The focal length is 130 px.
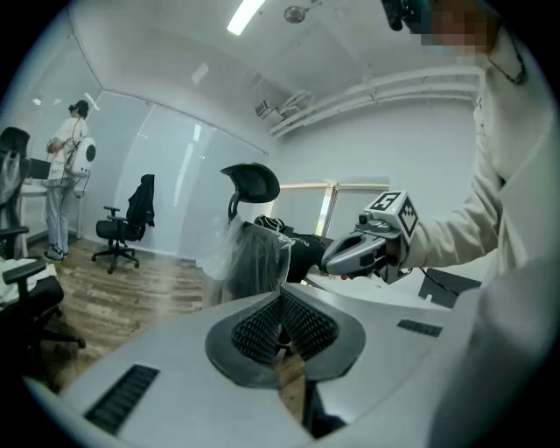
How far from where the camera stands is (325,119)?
198.2cm

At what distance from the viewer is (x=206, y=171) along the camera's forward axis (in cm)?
198.7

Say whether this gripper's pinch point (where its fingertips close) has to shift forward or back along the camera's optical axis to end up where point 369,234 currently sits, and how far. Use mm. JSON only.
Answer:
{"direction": "forward", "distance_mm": 93}

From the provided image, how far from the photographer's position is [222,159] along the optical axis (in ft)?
6.918

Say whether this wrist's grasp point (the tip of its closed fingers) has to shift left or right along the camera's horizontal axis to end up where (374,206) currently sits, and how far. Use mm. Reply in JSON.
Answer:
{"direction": "right", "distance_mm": 170}

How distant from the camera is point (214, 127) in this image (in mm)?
1903

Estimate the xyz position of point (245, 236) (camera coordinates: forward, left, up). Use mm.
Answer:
(527, 145, -70)

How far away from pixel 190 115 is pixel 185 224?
1859 mm

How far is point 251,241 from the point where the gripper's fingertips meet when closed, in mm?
421

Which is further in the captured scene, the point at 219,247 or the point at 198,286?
the point at 198,286

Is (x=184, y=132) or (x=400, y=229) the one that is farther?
(x=184, y=132)

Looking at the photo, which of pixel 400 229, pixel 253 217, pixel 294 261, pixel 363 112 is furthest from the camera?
pixel 253 217

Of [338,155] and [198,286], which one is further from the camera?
[338,155]

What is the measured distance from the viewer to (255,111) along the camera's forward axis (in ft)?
7.436

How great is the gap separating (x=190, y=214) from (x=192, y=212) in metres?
0.062

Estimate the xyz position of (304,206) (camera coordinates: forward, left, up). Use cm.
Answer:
(212.7, -39.1, 22.2)

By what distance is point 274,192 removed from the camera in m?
0.494

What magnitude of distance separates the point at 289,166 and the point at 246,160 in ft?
2.736

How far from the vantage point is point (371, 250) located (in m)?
0.168

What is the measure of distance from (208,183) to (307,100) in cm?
220.2

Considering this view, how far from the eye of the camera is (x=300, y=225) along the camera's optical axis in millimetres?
2108

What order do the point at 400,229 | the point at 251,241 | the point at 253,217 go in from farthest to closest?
the point at 253,217 > the point at 251,241 > the point at 400,229

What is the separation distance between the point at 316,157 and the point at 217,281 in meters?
2.096

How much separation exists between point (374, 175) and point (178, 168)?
2.712 m

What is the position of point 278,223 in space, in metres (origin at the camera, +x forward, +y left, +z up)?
(2.005, 0.035, -0.060)

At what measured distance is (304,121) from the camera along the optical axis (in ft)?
6.335

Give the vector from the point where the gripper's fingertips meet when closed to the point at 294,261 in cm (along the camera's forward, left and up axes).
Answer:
(68.8, -7.6, -20.6)
